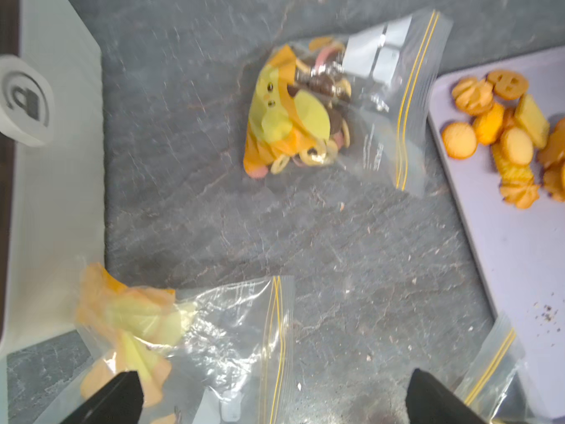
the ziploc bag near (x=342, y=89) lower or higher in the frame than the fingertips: higher
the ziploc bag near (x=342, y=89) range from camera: 11.0 in
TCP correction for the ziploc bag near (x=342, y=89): right by 2.7 in and up by 3.1 in
